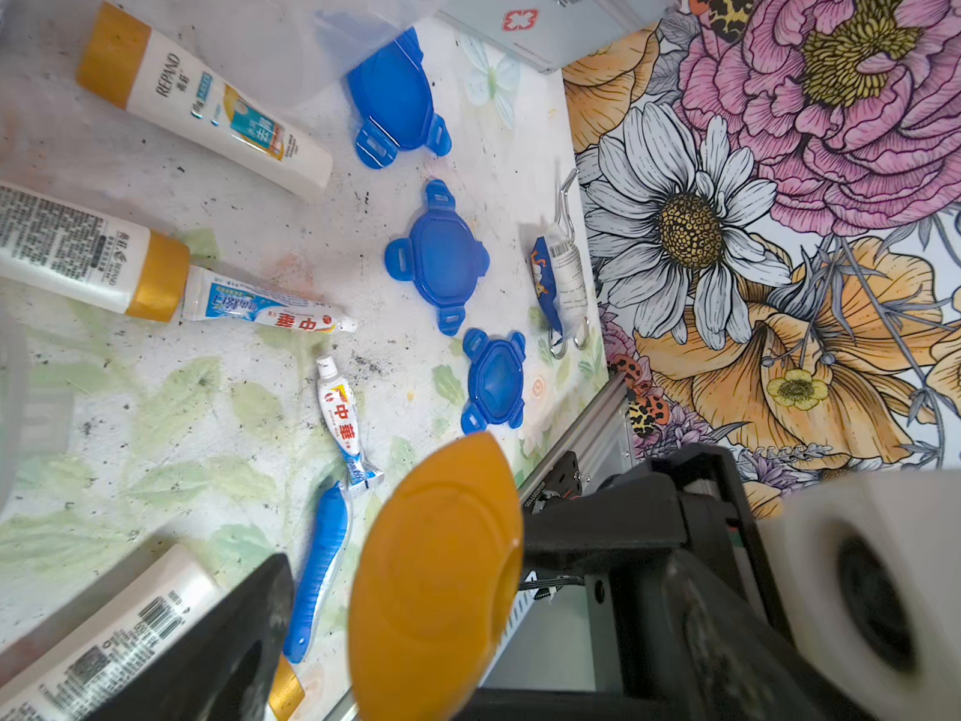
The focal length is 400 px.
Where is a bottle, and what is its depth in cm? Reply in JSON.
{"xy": [13, 234], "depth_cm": 16.3}
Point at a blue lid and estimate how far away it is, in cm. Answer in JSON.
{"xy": [390, 88], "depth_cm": 31.8}
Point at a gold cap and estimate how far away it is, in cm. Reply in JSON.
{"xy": [109, 68], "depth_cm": 18.7}
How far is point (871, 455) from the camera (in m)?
0.54
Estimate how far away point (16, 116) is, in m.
0.18
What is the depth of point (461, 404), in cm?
39.4
